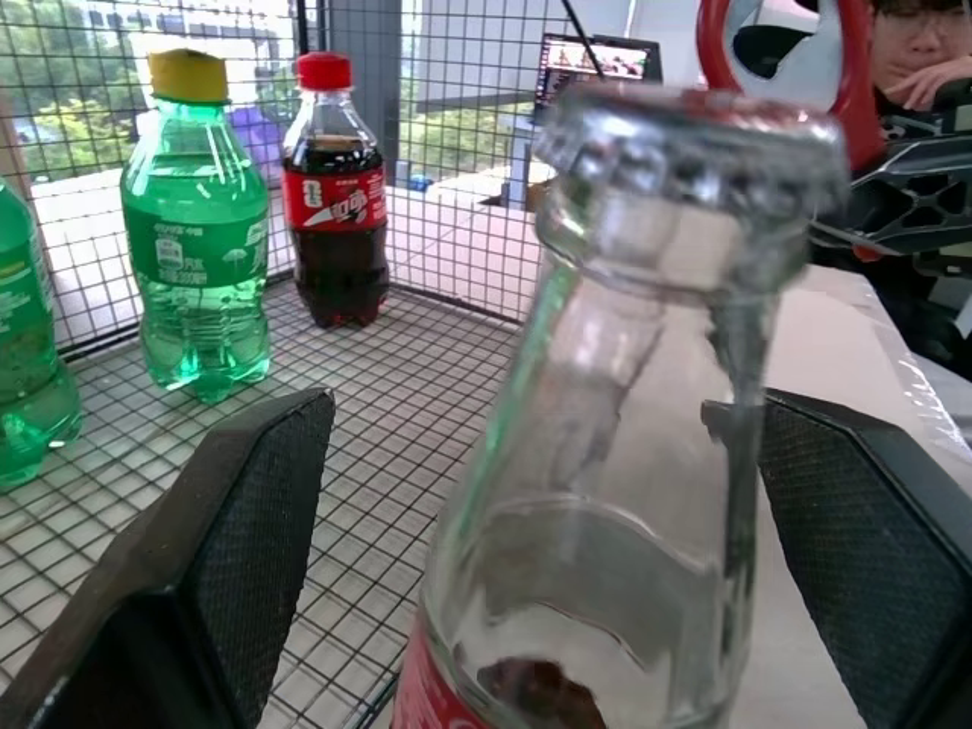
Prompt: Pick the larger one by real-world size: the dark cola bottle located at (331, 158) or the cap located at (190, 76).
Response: dark cola bottle

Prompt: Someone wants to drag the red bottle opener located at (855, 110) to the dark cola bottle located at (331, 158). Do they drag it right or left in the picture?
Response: left

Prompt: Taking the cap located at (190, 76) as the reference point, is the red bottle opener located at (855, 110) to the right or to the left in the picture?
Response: right

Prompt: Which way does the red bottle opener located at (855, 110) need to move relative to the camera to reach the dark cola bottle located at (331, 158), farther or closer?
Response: farther

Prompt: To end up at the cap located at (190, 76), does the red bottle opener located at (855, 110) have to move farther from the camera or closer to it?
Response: farther

